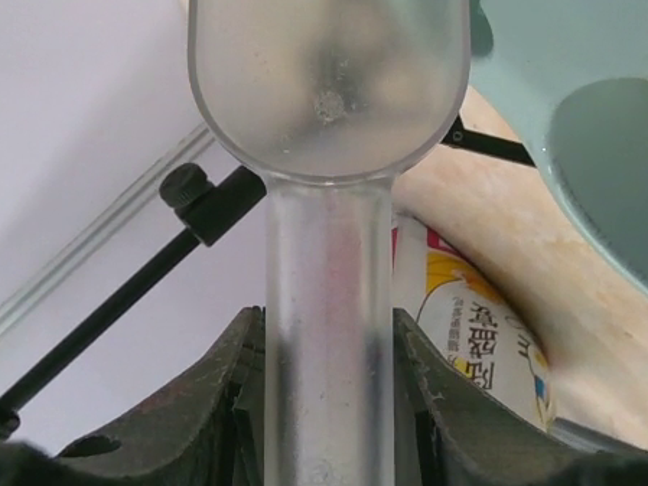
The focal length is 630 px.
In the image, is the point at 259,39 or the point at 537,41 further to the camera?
the point at 537,41

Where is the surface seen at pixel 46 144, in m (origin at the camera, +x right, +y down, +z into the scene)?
(-0.330, -0.118, 0.753)

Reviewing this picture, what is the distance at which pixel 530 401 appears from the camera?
0.538m

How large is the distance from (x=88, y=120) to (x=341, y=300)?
74.6 cm

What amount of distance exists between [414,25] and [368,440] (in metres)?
0.076

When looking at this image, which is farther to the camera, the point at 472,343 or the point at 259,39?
the point at 472,343

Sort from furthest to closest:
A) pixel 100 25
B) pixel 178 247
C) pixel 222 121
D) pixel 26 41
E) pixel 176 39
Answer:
pixel 176 39 → pixel 100 25 → pixel 26 41 → pixel 178 247 → pixel 222 121

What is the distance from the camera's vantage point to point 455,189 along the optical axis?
49.2 centimetres

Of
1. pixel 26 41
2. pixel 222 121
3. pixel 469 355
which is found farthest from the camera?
pixel 26 41

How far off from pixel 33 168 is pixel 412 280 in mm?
499

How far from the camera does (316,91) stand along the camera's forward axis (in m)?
0.113

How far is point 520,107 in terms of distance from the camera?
199 millimetres

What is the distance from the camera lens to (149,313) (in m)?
1.049

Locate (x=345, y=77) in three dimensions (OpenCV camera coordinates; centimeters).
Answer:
(0.4, -3.0, 11.2)

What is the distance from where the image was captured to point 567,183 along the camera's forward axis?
222mm

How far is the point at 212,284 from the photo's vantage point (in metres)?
1.055

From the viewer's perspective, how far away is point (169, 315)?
1.048 m

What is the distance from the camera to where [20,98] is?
64.8 centimetres

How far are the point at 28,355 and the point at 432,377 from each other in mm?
1076

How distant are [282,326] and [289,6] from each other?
5.8 cm

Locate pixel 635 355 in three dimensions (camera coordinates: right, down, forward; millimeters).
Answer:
(230, 83, 453)

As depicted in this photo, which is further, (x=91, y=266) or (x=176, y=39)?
(x=91, y=266)

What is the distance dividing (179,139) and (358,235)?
0.976 m
